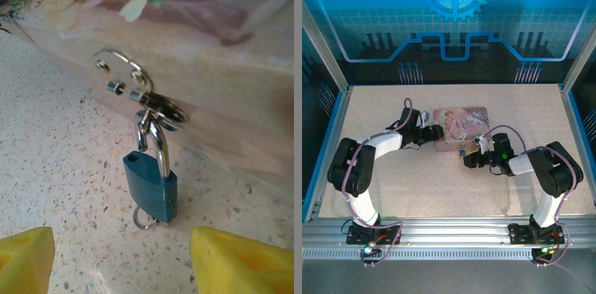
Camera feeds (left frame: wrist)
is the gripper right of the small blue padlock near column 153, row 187 no
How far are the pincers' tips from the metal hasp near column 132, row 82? About 5.8 centimeters straight-line.
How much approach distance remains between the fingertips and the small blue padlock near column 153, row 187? Still 1.2 centimeters.
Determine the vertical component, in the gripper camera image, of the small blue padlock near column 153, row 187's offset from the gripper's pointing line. I'd say 1.6 centimeters up.
